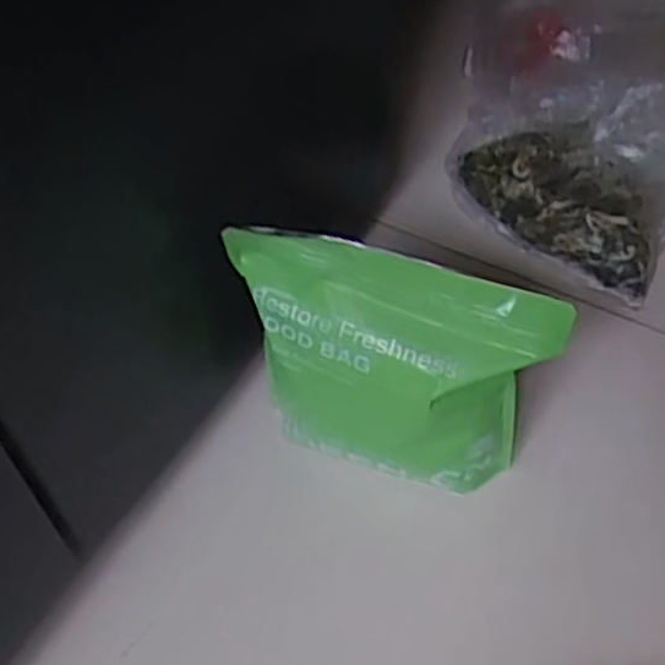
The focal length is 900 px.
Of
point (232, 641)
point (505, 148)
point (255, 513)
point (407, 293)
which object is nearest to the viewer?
point (407, 293)

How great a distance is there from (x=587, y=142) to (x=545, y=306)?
39.5 cm

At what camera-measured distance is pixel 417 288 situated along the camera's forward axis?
0.548 m

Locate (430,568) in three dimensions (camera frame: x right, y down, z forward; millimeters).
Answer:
(70, 167, 633)

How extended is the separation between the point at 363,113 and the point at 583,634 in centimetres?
50.2

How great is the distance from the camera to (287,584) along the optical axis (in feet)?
2.076

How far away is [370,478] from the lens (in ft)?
2.227

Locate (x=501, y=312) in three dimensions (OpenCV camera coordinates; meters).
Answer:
(0.102, -0.012, 0.538)

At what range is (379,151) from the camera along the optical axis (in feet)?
2.939

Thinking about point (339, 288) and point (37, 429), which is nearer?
point (339, 288)

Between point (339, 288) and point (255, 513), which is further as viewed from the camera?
point (255, 513)

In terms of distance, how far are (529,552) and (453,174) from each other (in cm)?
41.1

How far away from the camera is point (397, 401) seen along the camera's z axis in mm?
569

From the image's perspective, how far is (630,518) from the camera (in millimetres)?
654

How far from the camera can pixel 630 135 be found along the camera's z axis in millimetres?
893

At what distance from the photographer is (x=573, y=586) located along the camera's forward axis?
2.047 feet

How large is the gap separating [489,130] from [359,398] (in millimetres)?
442

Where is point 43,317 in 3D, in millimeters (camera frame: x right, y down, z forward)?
(-234, -12, 755)

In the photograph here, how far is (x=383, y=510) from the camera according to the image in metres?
0.666

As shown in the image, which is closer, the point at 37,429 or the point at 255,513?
the point at 255,513

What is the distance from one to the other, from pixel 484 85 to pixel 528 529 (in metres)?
0.477

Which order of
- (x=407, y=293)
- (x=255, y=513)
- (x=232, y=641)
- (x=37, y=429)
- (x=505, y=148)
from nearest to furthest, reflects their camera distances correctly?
(x=407, y=293)
(x=232, y=641)
(x=255, y=513)
(x=37, y=429)
(x=505, y=148)

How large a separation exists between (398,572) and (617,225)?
1.218 feet
